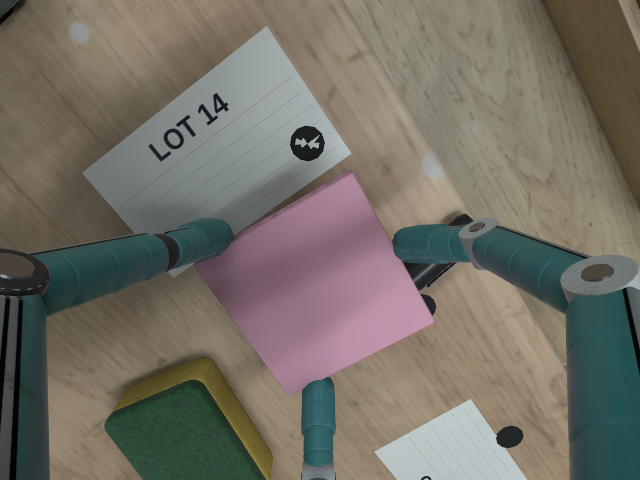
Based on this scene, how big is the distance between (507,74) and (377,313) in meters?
0.291

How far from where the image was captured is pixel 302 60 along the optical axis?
0.205 m

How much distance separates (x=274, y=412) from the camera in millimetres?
269

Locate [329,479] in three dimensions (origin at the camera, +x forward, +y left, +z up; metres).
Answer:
(0.157, -0.004, -0.094)

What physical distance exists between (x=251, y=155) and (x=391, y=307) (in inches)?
4.36

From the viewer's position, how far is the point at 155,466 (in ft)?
0.792

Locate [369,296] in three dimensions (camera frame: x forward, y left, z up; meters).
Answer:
(0.172, -0.021, -0.024)

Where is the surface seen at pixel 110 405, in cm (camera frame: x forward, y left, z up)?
(26.6, 13.9, -11.0)

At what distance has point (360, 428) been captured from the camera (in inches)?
10.77

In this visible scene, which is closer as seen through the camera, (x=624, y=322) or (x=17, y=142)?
(x=624, y=322)

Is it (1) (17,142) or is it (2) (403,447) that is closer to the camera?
(1) (17,142)

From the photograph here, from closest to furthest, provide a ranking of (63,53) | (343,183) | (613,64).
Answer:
(343,183) → (63,53) → (613,64)

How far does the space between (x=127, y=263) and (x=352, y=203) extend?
0.086m

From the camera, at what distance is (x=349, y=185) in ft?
0.519

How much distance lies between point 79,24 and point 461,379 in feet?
0.973

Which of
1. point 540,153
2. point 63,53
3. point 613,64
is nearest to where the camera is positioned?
point 63,53

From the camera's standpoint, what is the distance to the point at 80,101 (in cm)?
21.0

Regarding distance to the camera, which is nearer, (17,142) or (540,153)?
(17,142)

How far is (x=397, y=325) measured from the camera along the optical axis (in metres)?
0.177

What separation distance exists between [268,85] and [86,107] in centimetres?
9.6

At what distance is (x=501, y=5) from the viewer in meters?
0.340

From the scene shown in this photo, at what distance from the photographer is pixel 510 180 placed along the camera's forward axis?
384mm
